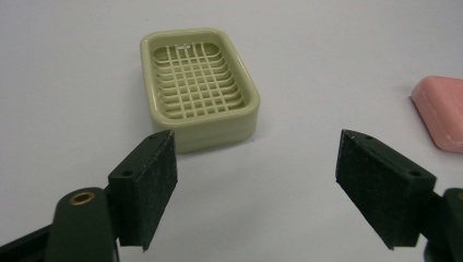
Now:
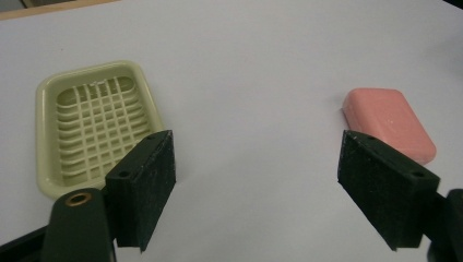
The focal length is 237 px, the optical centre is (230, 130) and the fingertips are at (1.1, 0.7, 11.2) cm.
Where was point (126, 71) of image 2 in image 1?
[213, 38]
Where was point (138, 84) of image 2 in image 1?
[227, 53]
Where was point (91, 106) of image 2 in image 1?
[181, 65]
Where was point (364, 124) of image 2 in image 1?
[439, 108]
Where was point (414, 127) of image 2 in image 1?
out of view
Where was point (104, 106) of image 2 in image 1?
[193, 67]
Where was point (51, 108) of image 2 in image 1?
[151, 60]
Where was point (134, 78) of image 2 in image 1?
[223, 46]
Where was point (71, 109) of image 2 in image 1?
[165, 64]
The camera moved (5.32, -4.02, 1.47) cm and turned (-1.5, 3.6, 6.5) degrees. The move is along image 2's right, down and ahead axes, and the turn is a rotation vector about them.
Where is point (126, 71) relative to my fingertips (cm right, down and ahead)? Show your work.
Same point in image 1: (213, 38)
Lens distortion: small
With the camera's turn undone = (213, 38) rotated by (1.5, -3.6, -6.5) degrees = (187, 33)
Disparity in x = 187 − 126 = 61 px
Pixels from centre = 187 − 230 = -43 px
Depth = (focal length × move right − pixels from centre × move ahead) / disparity = (237 × 5.32 − (-43) × 1.47) / 61 = (1260.84 − (-63.21)) / 61 = 1324.05 / 61 = 21.7 cm
Right of the camera = (x − centre x) × depth / focal length = (126 − 230) × 21.7 / 237 = -9.5 cm
Down from the camera = (y − centre y) × depth / focal length = (71 − 130) × 21.7 / 237 = -5.4 cm
From the fingertips = (right, down, depth) − fingertips = (-9.5, -5.4, 21.7) − (1.1, 0.7, 11.2) = (-10.6, -6.1, 10.5) cm
Between the fingers? no
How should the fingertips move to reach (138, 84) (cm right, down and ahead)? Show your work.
Same point in image 1: (227, 53)
Lens distortion: small
With the camera's turn undone = (227, 53) rotated by (1.5, -3.6, -6.5) degrees = (203, 47)
Disparity in x = 203 − 138 = 65 px
Pixels from centre = 203 − 230 = -27 px
Depth = (focal length × move right − pixels from centre × move ahead) / disparity = (237 × 5.32 − (-27) × 1.47) / 65 = (1260.84 − (-39.69)) / 65 = 1300.53 / 65 = 20.0 cm
Right of the camera = (x − centre x) × depth / focal length = (138 − 230) × 20.0 / 237 = -7.8 cm
Down from the camera = (y − centre y) × depth / focal length = (84 − 130) × 20.0 / 237 = -3.9 cm
From the fingertips = (right, down, depth) − fingertips = (-7.8, -3.9, 20.0) − (1.1, 0.7, 11.2) = (-8.9, -4.6, 8.8) cm
Between the fingers? no
